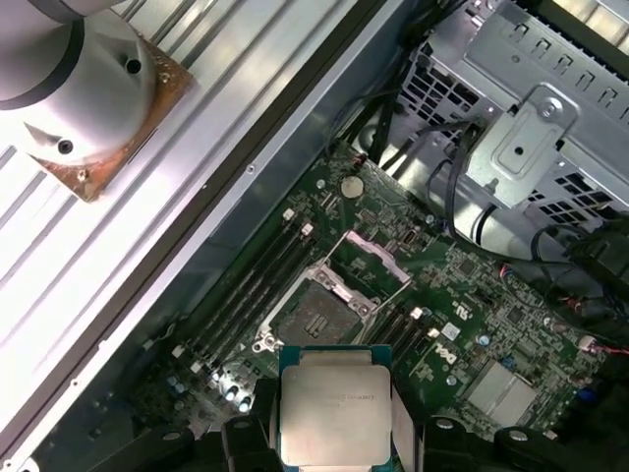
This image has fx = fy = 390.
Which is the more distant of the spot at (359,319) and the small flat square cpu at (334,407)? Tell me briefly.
That's the spot at (359,319).
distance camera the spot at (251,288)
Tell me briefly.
The depth is 0.340 metres.
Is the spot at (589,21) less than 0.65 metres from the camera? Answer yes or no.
yes
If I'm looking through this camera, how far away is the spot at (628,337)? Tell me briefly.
0.320 metres from the camera.
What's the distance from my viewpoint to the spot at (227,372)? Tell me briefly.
0.336 metres, roughly.
